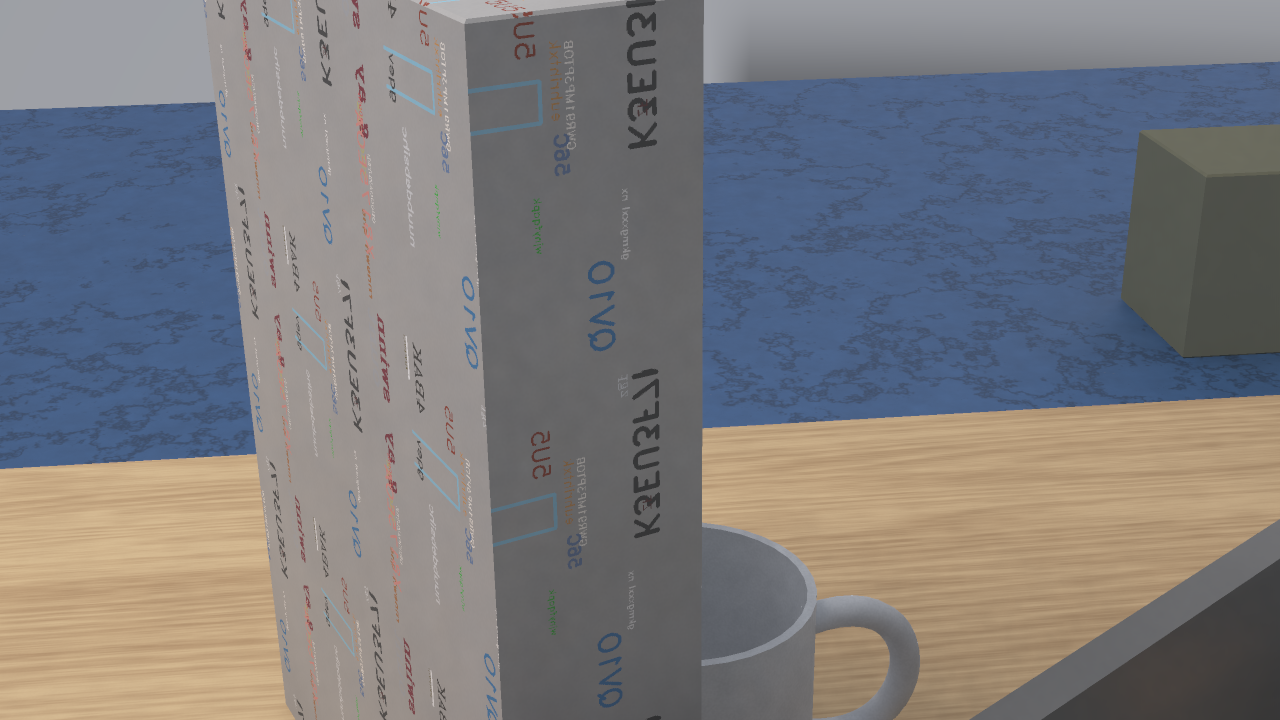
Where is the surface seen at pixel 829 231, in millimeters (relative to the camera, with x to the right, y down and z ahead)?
(408, -277, 3512)

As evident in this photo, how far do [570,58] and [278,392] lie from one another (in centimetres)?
21.5

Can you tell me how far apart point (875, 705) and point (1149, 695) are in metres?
0.141

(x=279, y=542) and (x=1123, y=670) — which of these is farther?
(x=279, y=542)

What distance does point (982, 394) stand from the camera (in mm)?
2732

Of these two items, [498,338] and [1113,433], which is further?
[1113,433]

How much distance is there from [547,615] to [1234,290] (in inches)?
104.71

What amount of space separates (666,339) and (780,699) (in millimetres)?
169

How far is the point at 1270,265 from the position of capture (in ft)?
9.197

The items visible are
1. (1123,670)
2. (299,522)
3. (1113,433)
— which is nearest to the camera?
(1123,670)

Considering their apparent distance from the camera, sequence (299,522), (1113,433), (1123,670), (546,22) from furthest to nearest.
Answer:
(1113,433)
(299,522)
(1123,670)
(546,22)

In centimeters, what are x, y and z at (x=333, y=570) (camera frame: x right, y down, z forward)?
(-9.2, 6.3, 49.2)

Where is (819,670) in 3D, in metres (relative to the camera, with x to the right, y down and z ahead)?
(0.067, 0.116, 0.608)

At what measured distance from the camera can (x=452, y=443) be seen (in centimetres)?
37.2

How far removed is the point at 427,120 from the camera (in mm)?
345

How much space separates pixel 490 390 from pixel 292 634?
0.802ft

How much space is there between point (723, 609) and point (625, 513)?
0.190m

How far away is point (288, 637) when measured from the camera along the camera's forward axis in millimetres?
565

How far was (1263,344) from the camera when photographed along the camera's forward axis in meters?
2.863

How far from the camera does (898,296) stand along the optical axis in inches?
124.11

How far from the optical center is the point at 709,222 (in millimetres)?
3577

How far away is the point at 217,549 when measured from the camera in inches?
27.43
